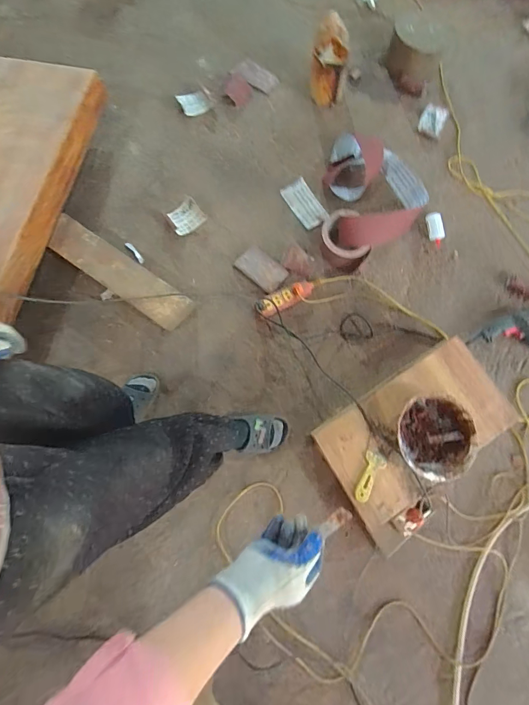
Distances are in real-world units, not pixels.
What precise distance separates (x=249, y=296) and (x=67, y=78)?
1.051 meters

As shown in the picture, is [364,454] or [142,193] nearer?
[364,454]

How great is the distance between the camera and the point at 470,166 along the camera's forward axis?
4.088 ft

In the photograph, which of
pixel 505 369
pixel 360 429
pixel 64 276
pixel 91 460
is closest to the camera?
pixel 91 460

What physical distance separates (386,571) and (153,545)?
65.8 cm

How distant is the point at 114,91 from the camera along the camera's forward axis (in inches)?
60.00

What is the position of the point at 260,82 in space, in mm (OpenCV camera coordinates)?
(-17, -1171, 1394)

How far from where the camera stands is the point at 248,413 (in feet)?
3.993

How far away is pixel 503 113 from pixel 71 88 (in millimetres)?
1693

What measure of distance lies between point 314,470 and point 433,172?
1.151 m

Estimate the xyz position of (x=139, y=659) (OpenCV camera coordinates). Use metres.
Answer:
(-0.104, 0.257, 0.396)

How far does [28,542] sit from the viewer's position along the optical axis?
494 mm

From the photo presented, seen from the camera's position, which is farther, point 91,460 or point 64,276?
point 64,276

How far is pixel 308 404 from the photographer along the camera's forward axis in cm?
121.5

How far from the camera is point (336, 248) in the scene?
3.899ft

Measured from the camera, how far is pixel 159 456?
2.497ft

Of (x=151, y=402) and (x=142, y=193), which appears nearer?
(x=151, y=402)

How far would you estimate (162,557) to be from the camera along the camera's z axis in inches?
47.00

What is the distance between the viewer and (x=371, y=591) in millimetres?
1143

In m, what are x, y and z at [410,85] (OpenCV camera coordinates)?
(0.604, -1.099, 1.276)

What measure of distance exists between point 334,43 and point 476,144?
70.6 centimetres

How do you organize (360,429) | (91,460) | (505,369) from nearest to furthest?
(91,460) → (360,429) → (505,369)

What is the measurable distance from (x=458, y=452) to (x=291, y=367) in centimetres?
53.4
